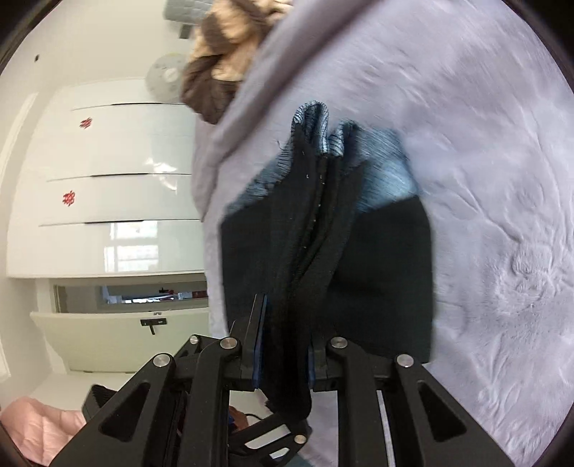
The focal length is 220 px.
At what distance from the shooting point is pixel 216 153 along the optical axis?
50.3 cm

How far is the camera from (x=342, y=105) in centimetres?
17.8

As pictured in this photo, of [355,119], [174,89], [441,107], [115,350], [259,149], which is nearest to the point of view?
[441,107]

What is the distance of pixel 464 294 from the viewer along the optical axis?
0.10m

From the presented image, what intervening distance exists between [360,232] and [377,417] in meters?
0.14

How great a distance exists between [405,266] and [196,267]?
1.61 meters

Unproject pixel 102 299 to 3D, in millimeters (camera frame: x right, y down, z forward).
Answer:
(-1585, 472, 1419)

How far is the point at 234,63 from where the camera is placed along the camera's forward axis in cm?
33.6

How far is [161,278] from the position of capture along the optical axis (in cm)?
148.2

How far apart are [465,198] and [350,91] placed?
142mm

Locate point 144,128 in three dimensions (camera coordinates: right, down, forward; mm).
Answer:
(-1189, -1009, 1440)

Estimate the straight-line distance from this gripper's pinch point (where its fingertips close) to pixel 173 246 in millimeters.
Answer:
1593

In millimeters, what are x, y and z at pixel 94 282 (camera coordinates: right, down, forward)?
(-1429, 279, 1206)

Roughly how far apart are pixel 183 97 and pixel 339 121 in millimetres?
459

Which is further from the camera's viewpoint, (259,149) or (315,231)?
(259,149)

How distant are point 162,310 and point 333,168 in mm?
1628

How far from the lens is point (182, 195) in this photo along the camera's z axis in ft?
5.15

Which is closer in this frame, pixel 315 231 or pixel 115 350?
pixel 315 231

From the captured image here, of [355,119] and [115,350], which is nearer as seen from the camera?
[355,119]

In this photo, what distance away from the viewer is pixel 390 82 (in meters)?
0.13

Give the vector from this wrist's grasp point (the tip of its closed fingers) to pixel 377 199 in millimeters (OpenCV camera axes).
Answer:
(71, -71, 25)

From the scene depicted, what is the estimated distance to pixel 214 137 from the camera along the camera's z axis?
1.504 feet

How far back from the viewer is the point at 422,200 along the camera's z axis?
0.442 feet

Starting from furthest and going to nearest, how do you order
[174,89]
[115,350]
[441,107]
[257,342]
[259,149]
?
[174,89], [115,350], [259,149], [441,107], [257,342]

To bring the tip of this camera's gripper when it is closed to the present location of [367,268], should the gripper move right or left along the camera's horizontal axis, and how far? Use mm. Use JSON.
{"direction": "right", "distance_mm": 63}

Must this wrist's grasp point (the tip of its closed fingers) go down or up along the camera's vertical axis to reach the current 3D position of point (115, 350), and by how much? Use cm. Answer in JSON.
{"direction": "down", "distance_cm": 73.8}

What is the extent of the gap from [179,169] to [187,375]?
1.84 metres
